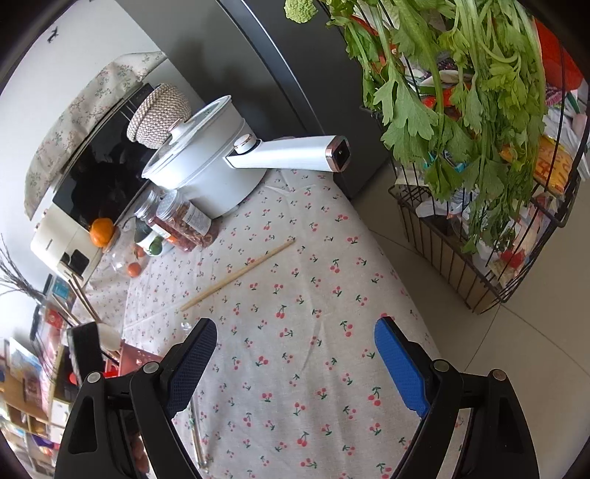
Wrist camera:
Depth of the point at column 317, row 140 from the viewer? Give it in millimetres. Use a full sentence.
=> From where the picture was taken, the point at column 317, row 140 is about 236 mm away.
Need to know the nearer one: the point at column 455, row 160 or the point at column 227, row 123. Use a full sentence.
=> Of the point at column 455, row 160 and the point at column 227, row 123, the shallower in depth is the point at column 455, row 160.
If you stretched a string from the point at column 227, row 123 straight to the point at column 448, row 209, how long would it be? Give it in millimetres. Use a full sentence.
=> Taking depth into account, the point at column 227, row 123 and the point at column 448, row 209 are 374 mm apart.
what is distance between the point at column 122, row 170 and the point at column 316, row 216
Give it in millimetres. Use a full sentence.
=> Between the point at column 122, row 170 and the point at column 316, row 216, the distance is 591 mm.
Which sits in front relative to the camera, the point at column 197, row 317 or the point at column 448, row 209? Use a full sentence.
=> Comparing the point at column 197, row 317 with the point at column 448, row 209, the nearer to the camera is the point at column 448, row 209.
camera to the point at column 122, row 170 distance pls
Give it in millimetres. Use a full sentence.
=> The point at column 122, row 170 lies at roughly 477 mm from the camera.
